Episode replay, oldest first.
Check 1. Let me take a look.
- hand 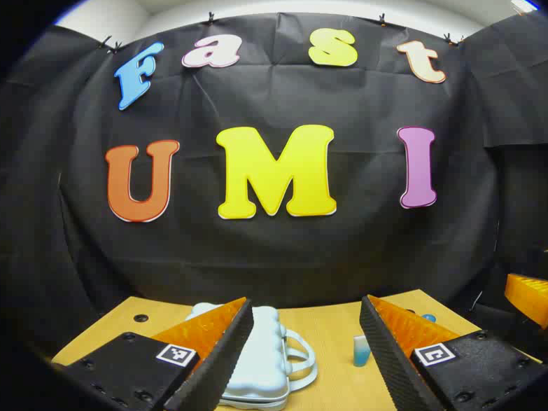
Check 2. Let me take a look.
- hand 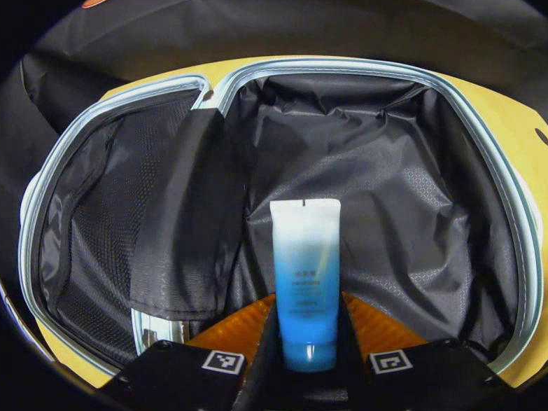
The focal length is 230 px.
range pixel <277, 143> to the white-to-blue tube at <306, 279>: 14.3 cm
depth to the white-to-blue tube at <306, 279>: 9.8 cm
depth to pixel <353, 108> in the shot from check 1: 57.1 cm
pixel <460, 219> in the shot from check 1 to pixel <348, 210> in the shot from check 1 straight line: 40.7 cm
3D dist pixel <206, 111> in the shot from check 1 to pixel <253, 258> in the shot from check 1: 51.0 cm
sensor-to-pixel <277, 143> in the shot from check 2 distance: 19.6 cm
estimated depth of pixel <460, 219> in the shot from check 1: 53.7 cm
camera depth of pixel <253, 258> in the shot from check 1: 59.8 cm
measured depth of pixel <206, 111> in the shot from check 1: 60.7 cm
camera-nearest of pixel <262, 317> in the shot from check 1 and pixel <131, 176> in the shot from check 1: Pixel <262, 317> in the shot from check 1
